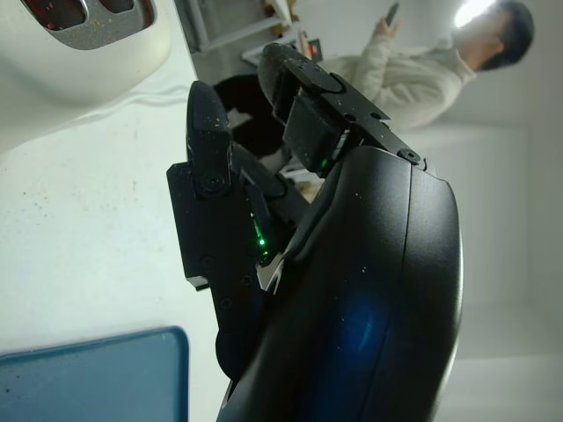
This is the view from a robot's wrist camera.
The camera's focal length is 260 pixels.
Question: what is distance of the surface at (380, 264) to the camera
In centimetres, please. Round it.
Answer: 6

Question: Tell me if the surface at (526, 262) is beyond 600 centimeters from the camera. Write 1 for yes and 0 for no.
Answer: 0

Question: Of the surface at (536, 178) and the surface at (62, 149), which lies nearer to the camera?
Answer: surface at (62, 149)

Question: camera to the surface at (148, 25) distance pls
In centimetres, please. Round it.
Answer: 14

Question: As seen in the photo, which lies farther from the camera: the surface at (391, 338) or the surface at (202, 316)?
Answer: surface at (202, 316)

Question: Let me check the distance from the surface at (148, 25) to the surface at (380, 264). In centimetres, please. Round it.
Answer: 16

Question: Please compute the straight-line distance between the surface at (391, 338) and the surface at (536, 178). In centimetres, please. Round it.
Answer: 328

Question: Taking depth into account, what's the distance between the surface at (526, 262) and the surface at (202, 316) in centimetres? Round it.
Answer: 344

